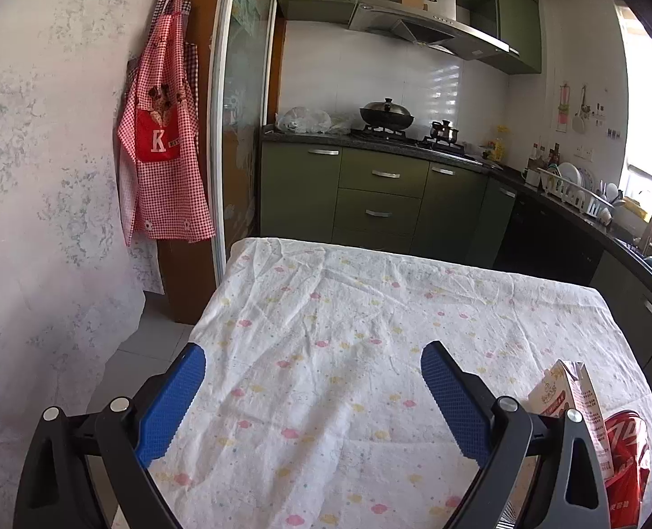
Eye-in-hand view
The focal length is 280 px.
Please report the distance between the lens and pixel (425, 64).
145.2 cm from the camera.
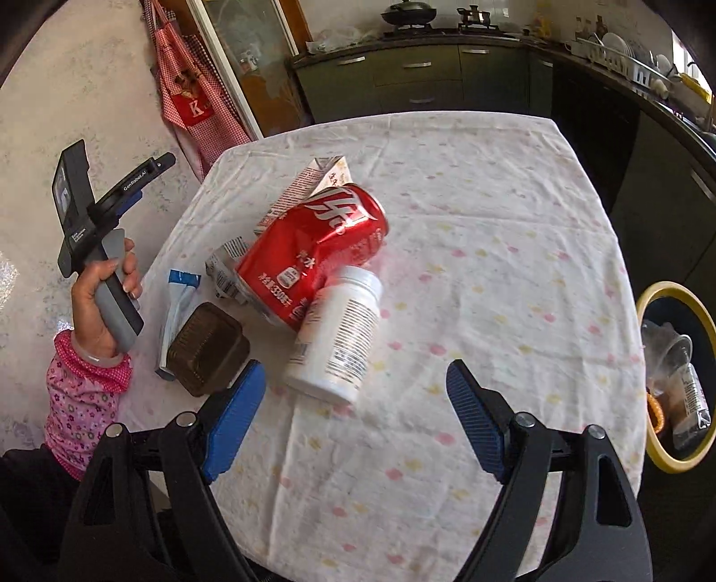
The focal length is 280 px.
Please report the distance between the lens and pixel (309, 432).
16.3 cm from the camera.
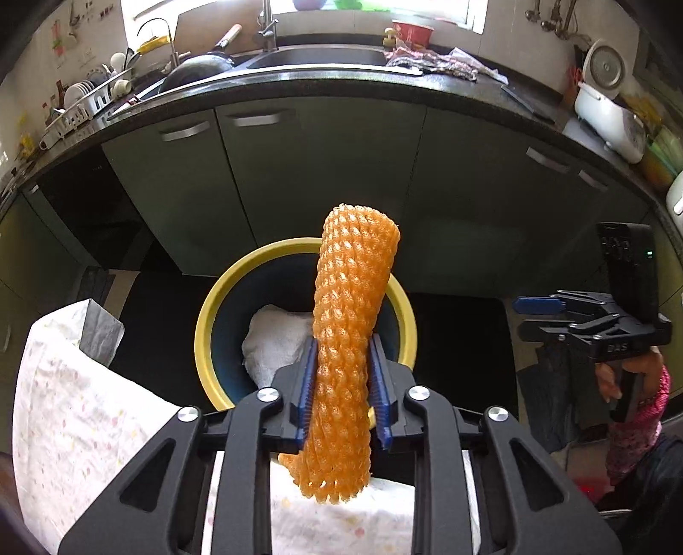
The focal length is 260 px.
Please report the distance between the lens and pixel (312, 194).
57.9 cm from the camera.
